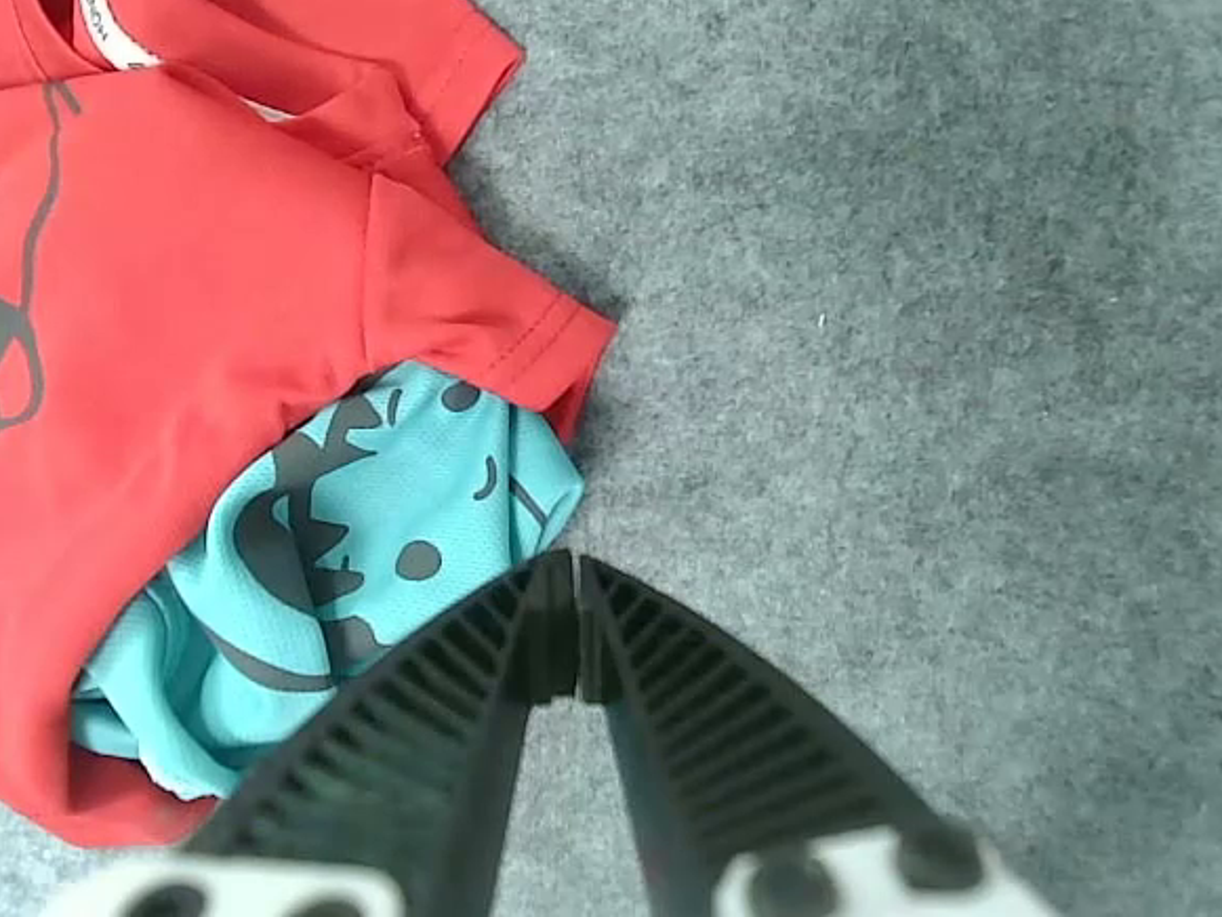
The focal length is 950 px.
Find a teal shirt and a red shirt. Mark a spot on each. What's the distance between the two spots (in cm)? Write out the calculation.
Teal shirt: at (362, 560), depth: about 22.0 cm
Red shirt: at (171, 329), depth: about 21.2 cm
Gap across the image: about 6.6 cm
Depth gap = 22.0 - 21.2 = 0.8 cm
Total distance = sqrt(gap across the image^2 + depth gap^2) = sqrt(6.6^2 + 0.8^2) = 6.6 cm
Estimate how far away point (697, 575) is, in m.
0.257
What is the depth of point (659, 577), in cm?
25.8
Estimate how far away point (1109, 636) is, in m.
0.252
